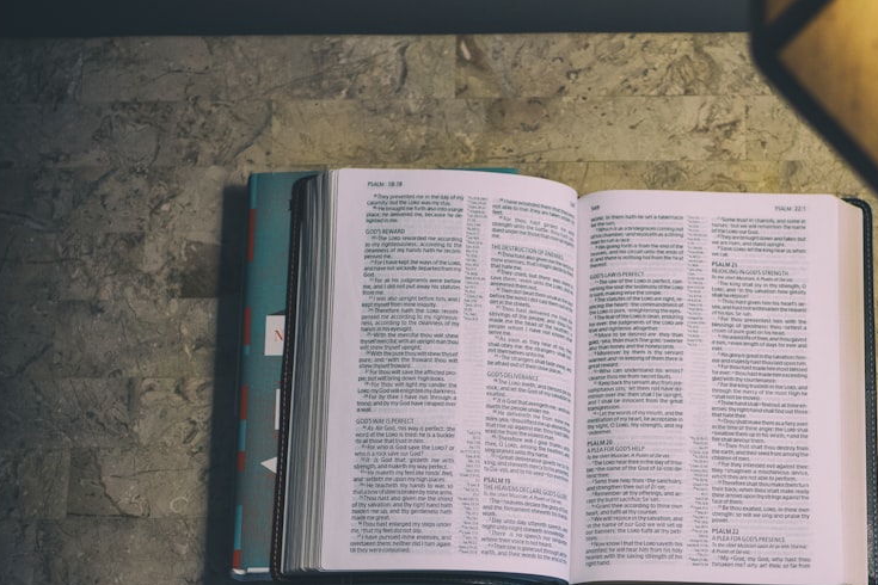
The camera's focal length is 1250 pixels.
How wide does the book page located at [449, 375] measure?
13.0 cm
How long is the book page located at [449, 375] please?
21.4 cm
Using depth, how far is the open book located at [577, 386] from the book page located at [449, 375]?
7.1 cm
